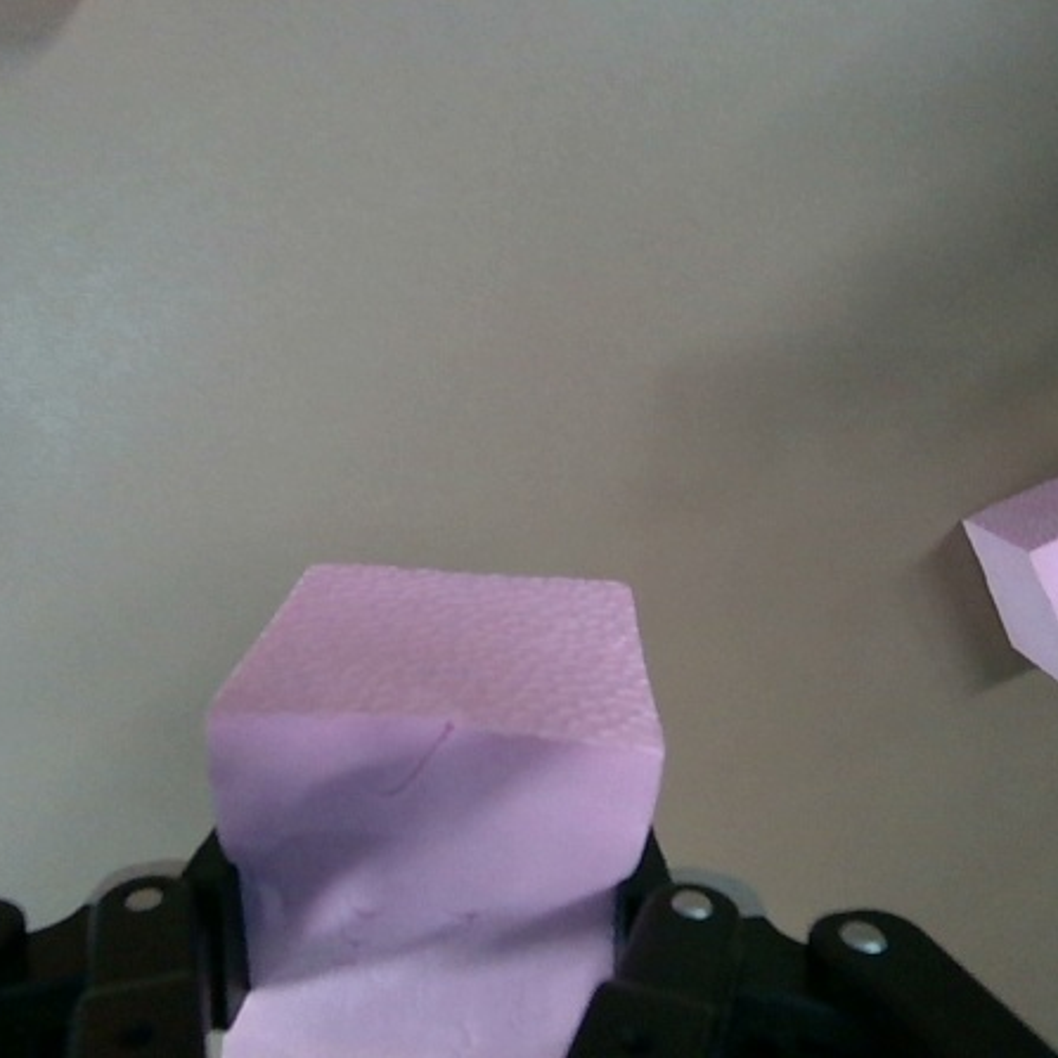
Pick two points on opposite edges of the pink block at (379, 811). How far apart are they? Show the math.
Real size ≈ 6.0 cm
Opposite edges: (216, 811), (652, 811)
Apparent size = 652 − 216 = 436 px
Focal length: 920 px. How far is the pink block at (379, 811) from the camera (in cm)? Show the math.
Distance from the camera = focal length × real size / apparent size = 920 × 6.0 / 436 = 12.7 cm
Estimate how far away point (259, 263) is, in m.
0.357
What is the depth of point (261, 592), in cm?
40.0
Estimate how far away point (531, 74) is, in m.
0.333
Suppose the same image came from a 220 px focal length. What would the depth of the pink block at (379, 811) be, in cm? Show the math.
Distance from the camera = focal length × real size / apparent size = 220 × 6.0 / 436 = 3.0 cm
